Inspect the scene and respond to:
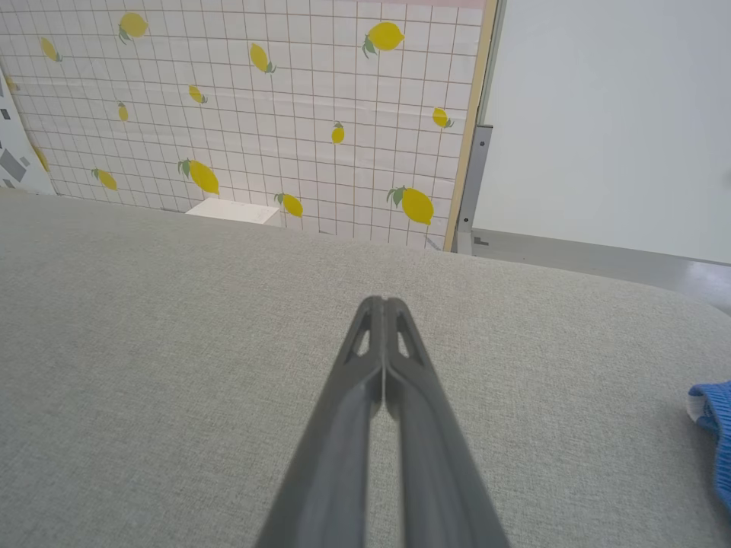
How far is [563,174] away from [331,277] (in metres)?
0.854

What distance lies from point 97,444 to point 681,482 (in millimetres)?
362

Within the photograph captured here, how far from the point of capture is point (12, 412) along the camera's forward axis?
245 millimetres

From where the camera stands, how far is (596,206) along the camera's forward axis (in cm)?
100.4

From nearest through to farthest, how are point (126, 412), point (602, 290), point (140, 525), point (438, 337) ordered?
point (140, 525)
point (126, 412)
point (438, 337)
point (602, 290)

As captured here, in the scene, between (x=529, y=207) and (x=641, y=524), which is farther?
(x=529, y=207)

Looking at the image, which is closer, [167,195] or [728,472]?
[728,472]

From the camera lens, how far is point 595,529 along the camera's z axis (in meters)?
0.201

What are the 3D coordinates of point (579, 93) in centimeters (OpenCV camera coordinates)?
(50.7, -42.7, 87.1)

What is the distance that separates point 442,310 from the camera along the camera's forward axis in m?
0.349

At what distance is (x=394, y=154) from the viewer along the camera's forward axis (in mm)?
887

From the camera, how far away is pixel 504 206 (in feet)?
3.488

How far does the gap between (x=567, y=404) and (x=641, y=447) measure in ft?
0.162

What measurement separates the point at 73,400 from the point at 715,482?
0.413 m

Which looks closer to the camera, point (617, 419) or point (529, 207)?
point (617, 419)

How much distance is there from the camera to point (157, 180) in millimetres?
1092

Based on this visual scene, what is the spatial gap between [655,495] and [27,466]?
1.232ft

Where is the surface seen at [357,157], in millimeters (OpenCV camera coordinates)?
(-18, -282, 914)

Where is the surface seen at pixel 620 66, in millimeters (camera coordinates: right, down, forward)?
(577, -469, 824)

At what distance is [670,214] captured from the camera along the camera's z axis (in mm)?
968

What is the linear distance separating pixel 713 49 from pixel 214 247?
108.2 cm

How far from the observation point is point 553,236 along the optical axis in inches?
42.43

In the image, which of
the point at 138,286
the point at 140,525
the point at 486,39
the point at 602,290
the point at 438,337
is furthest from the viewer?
the point at 486,39
